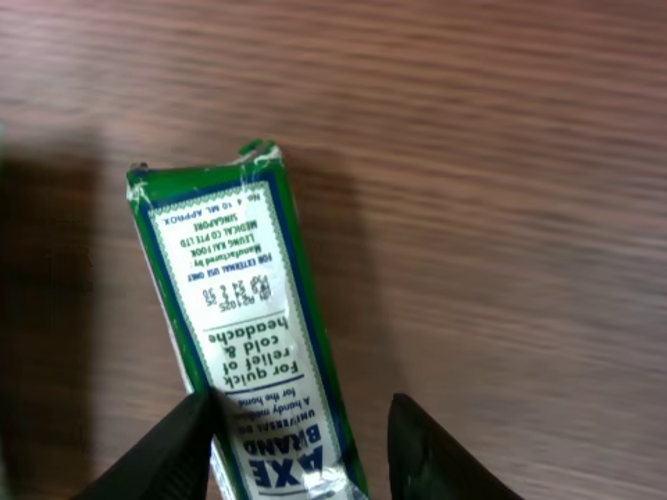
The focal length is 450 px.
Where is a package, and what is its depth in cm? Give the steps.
Pixel: (216, 221)
Endpoints: (175, 350), (319, 313)
Apparent size = sqrt((319 - 175)**2 + (350 - 313)**2) = 149 px
Physical size ~ 2.9 cm
Depth = focal length * physical size / apparent size = 450 * 2.9 / 149 = 8.8 cm
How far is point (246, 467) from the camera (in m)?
0.091
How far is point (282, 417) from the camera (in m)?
0.089
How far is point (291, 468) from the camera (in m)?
0.090
